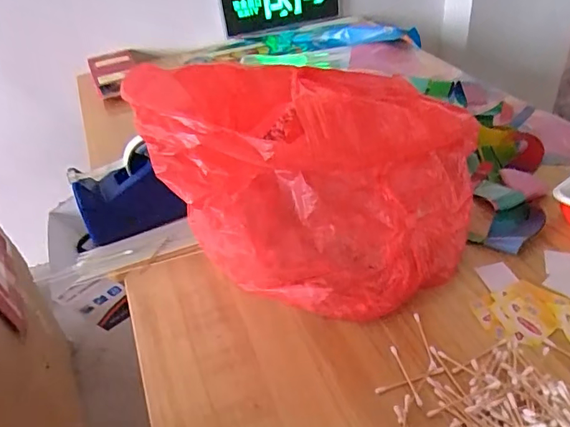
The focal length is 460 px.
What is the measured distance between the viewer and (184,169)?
1.492 ft

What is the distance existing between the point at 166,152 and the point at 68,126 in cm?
86.3

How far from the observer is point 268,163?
40.9 centimetres

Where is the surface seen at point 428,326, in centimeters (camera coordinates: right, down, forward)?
(15.5, 12.2, 48.1)

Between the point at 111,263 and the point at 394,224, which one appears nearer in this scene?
the point at 394,224

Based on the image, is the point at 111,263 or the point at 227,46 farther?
the point at 227,46

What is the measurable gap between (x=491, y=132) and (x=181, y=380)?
22.83 inches

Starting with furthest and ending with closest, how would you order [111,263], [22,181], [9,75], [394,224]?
[22,181] > [9,75] > [111,263] > [394,224]

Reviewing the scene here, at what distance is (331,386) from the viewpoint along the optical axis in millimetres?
445

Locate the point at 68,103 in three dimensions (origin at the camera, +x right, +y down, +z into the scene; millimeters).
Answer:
(-510, -260, 1150)

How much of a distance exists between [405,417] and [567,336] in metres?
0.195

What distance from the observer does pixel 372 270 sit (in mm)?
496

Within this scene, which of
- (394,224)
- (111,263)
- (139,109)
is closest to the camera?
(139,109)

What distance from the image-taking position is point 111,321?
69.6 cm

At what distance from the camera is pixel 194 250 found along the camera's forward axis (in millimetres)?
623

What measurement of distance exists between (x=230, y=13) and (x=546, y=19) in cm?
98.5

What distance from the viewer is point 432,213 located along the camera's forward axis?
0.489m

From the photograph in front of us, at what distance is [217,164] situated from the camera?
17.01 inches

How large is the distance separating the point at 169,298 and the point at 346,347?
0.747 ft

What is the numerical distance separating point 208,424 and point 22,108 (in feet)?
3.353

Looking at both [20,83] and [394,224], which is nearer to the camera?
[394,224]

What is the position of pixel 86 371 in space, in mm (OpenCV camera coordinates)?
(-488, 393, 1163)

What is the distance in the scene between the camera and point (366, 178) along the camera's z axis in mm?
472
